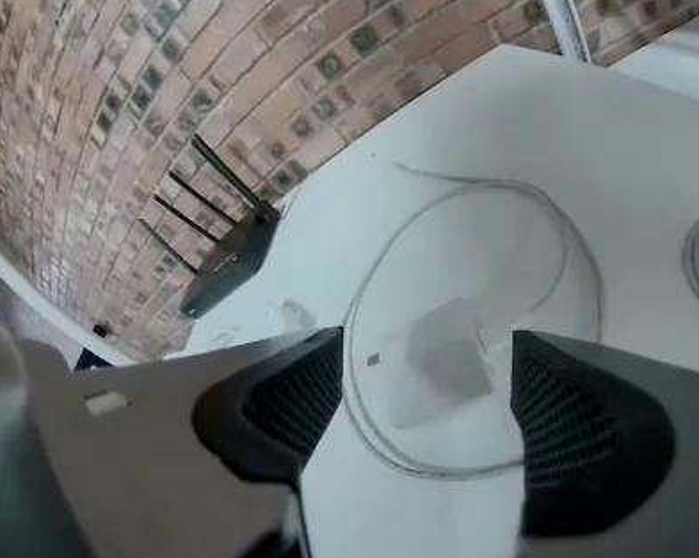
the white charger at column 445, row 358 z distance from camera	15.3 cm
the spot at pixel column 264, row 256 range from camera	47.4 cm
est. distance the spot at pixel column 493, row 324 to the spot at pixel column 491, row 404	4.3 cm
nearer to lens (the spot at pixel column 228, row 185 / the spot at pixel column 445, row 237)	The spot at pixel column 445, row 237
